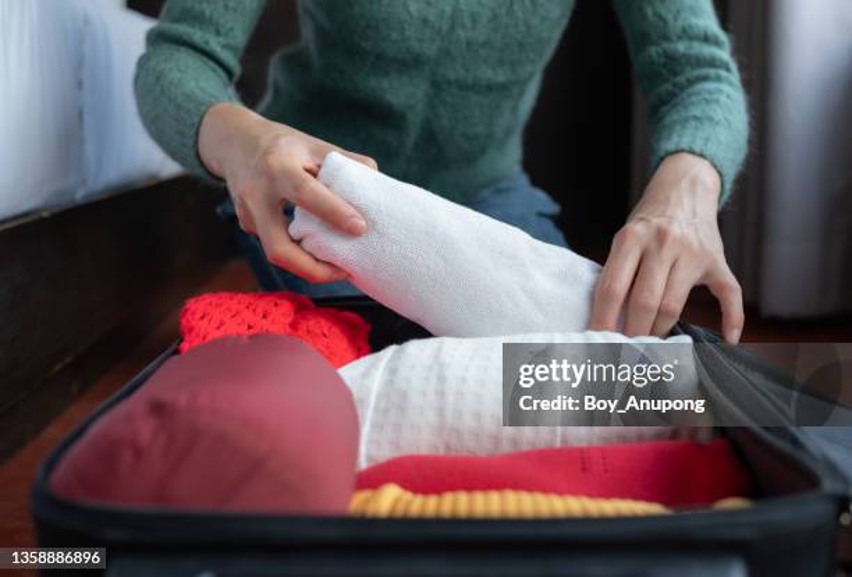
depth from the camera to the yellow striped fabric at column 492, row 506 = 883 mm
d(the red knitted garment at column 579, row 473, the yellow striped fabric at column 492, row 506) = 125 mm
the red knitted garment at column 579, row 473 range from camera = 985 mm
